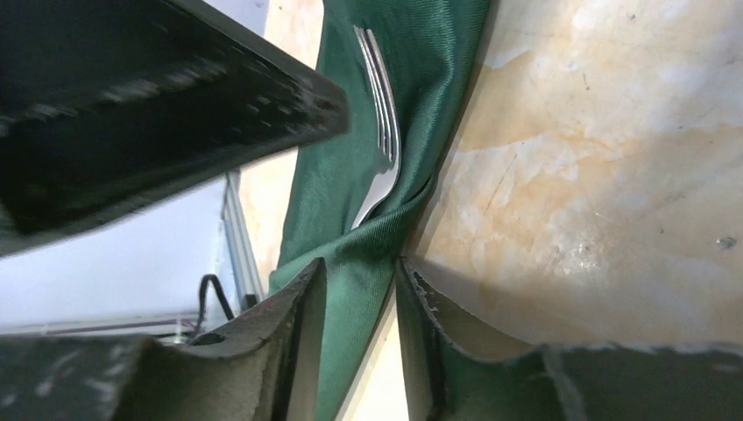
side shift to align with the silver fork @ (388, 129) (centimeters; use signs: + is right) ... 1.0
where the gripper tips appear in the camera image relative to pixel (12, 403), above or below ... above
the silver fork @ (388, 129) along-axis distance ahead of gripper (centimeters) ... 3.4
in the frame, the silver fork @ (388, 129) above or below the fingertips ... above
